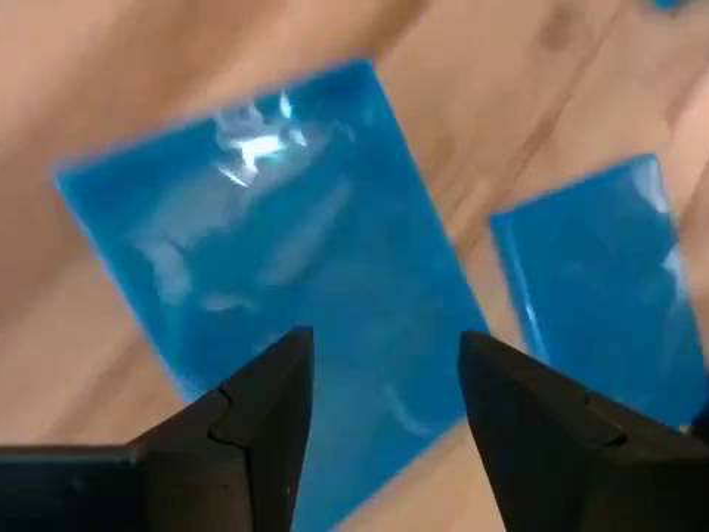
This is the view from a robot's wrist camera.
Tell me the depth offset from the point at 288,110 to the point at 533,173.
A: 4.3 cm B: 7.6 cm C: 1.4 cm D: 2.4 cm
B: 7.6 cm
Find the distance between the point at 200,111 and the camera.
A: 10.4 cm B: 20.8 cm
B: 20.8 cm
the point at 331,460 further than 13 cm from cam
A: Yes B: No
A: Yes
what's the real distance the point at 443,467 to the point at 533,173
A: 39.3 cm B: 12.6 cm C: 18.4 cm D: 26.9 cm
C: 18.4 cm
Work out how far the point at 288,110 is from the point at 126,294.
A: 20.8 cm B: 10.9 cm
B: 10.9 cm
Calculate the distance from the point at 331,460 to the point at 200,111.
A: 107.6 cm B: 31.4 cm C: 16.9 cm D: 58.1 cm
C: 16.9 cm
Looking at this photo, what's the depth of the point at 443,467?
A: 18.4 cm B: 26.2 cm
B: 26.2 cm
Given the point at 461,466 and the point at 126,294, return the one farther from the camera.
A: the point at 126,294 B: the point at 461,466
B: the point at 461,466
